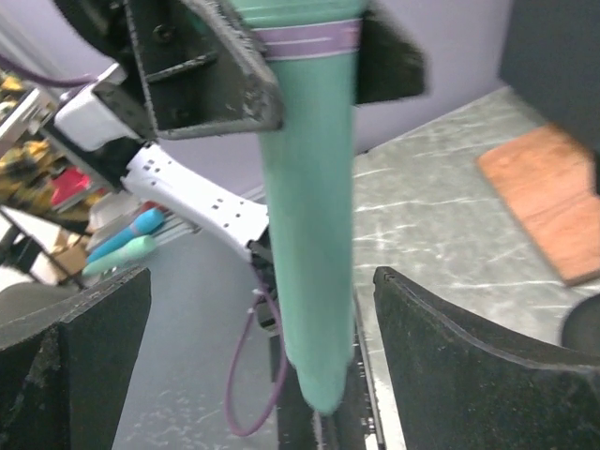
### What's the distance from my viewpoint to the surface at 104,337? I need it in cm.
10.7 centimetres

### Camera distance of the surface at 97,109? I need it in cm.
37.5 centimetres

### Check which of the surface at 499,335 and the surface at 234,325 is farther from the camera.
the surface at 234,325

